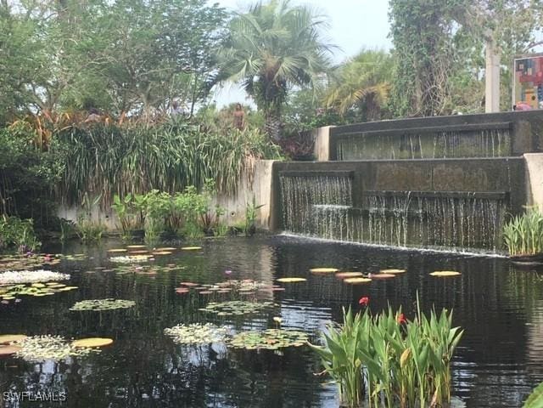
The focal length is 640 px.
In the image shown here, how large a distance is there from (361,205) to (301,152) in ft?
18.1

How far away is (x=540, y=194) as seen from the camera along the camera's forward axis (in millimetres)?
8242

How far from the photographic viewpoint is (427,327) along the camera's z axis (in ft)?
10.1

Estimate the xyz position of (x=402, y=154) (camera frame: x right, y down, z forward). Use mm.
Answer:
(2531, -958, 12273)

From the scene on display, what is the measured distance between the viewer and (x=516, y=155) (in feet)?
34.4

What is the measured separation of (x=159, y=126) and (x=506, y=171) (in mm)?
7232

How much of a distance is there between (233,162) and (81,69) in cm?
530

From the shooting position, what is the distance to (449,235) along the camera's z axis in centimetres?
909

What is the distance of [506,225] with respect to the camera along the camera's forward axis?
8.09 metres

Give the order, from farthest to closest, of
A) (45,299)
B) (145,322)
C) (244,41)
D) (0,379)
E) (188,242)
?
(244,41)
(188,242)
(45,299)
(145,322)
(0,379)

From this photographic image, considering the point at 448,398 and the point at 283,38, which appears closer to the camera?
the point at 448,398

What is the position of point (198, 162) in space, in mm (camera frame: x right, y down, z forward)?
(-1435, -814, 12578)

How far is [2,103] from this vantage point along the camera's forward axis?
11406mm

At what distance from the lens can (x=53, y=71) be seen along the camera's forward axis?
14.1m

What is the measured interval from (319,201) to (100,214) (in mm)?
4285

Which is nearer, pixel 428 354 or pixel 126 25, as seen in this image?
pixel 428 354

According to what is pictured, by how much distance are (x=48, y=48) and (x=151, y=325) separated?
11027 millimetres

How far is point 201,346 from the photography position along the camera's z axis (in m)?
4.30

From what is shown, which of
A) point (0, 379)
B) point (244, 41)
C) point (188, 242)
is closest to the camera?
point (0, 379)

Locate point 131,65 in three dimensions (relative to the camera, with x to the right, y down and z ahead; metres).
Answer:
(-3.86, -3.81, 17.58)

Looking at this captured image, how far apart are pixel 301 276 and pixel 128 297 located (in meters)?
1.94

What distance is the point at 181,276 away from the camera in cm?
721
